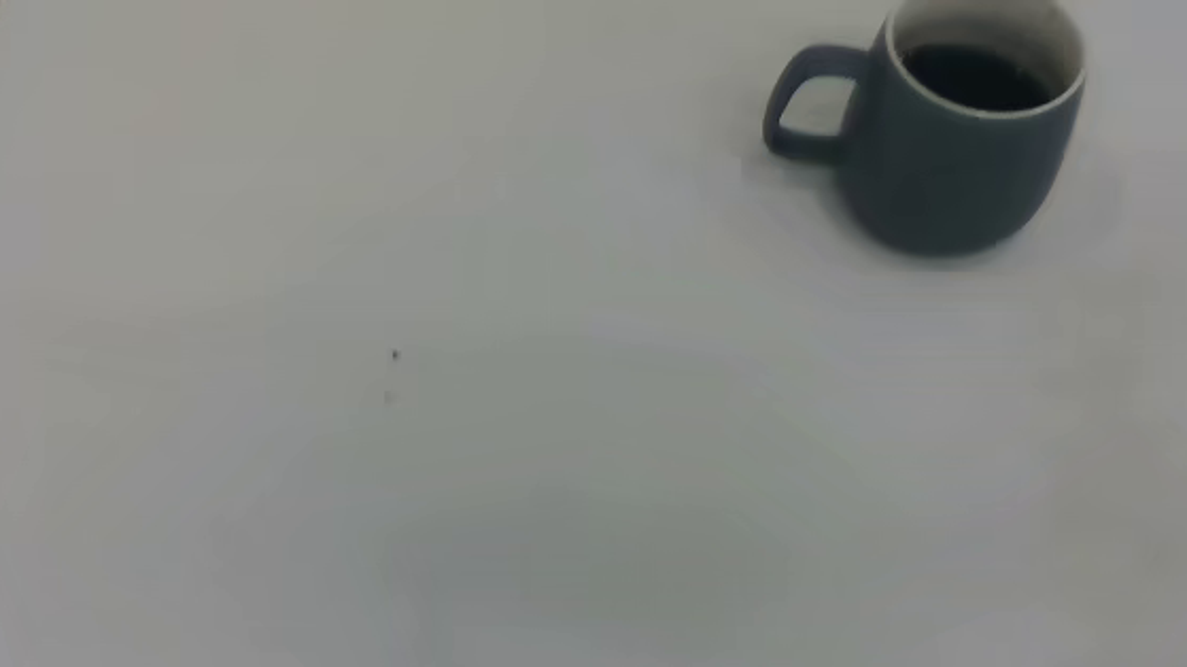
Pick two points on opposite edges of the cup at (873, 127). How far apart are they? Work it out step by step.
Physical size: about 13.2 cm
Edges: (763, 127), (1071, 127)
Size in the image = 1071 - 763 = 308 px
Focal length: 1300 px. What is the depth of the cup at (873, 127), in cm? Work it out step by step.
Distance from the camera = focal length * physical size / size in the image = 1300 * 13.2 / 308 = 55.7 cm
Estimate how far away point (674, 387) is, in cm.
54.3
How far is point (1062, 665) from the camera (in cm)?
49.0
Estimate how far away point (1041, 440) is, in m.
0.53
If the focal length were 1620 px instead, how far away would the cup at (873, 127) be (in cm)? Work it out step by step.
Distance from the camera = focal length * physical size / size in the image = 1620 * 13.2 / 308 = 69.4 cm
